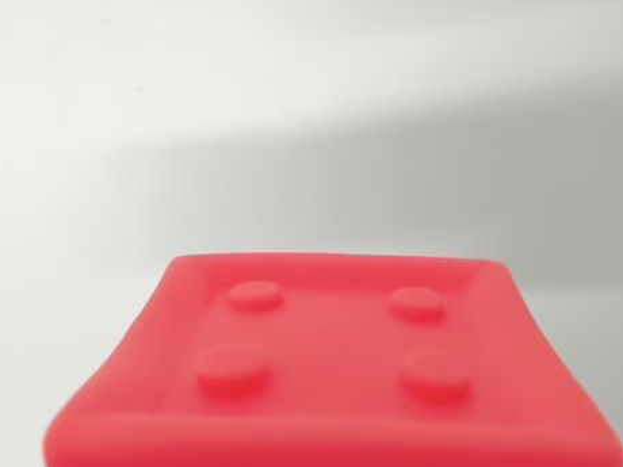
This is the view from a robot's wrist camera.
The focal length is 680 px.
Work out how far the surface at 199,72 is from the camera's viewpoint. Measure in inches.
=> 8.0 in
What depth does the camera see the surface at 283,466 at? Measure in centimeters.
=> 6.6 cm
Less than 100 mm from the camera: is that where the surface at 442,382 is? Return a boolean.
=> true
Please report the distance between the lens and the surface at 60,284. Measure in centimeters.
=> 22.1 cm
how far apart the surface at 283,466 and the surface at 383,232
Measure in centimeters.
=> 14.9 cm
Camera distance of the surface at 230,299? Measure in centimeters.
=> 9.2 cm
